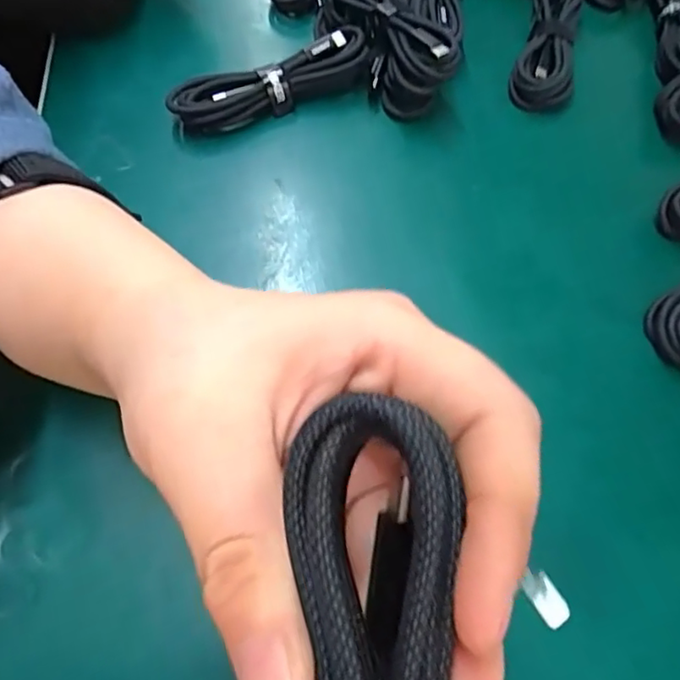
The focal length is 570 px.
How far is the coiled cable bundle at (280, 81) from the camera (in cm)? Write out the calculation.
Edges: (173, 119), (370, 51)
Actual span ≈ 11.9 cm
Span in pixels = √((370 − 173)² + (119 − 51)²) = 208 px
Distance = focal length × actual span / span in pixels = 570 × 11.9 / 208 = 32.6 cm
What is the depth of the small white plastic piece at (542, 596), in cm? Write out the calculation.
Edges: (526, 571), (564, 624)
Actual span ≈ 2.4 cm
Span in pixels = √((564 − 526)² + (624 − 571)²) = 65 px
Distance = focal length × actual span / span in pixels = 570 × 2.4 / 65 = 21.0 cm
